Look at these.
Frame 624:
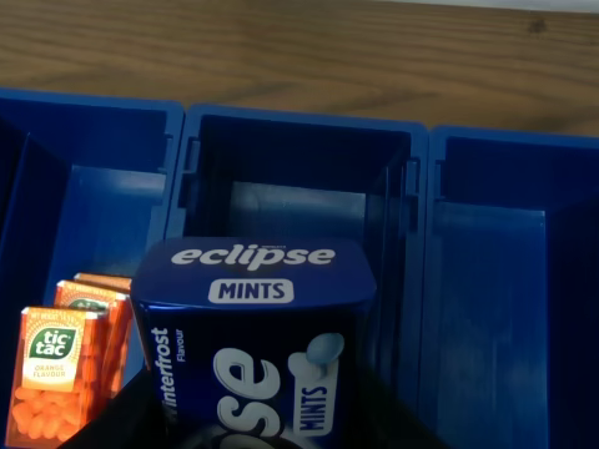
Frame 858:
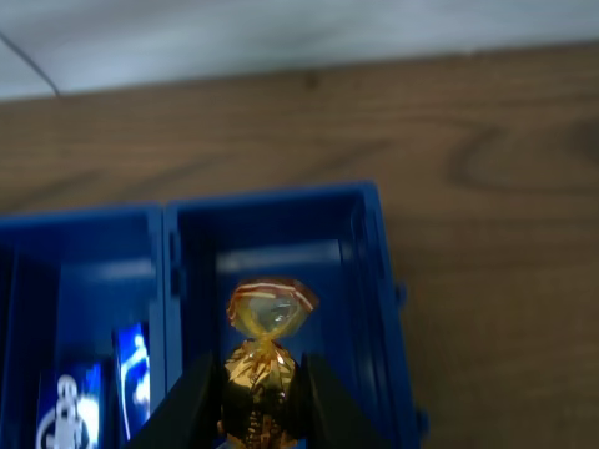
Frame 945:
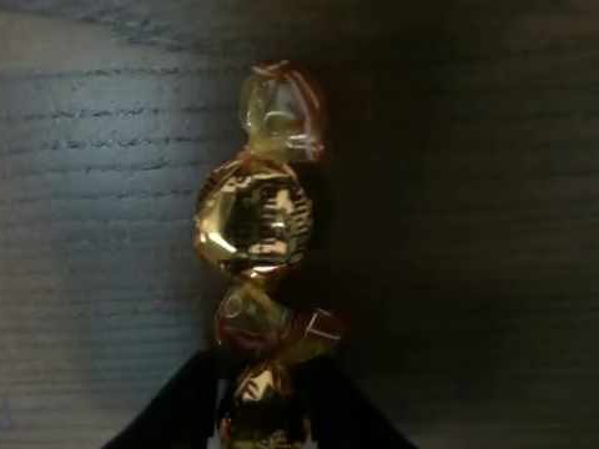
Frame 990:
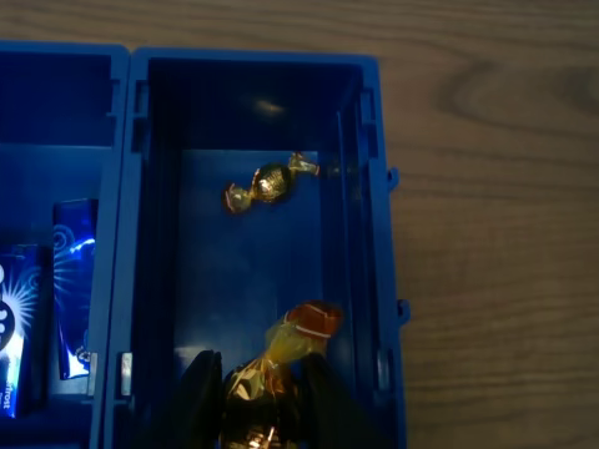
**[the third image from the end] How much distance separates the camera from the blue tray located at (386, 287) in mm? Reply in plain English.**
Looks like 177 mm.

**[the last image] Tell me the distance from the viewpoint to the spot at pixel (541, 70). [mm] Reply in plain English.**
Roughly 293 mm.

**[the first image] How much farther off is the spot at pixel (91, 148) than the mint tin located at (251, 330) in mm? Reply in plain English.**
Estimated 147 mm.

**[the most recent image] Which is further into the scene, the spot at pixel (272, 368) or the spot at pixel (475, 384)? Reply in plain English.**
The spot at pixel (475, 384) is the farther one.

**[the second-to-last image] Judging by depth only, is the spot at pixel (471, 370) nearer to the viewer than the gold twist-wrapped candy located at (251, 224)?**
no

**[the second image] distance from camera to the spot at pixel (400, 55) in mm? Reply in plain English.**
It's 301 mm away.

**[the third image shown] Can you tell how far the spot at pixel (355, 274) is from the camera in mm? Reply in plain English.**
Depth: 90 mm.

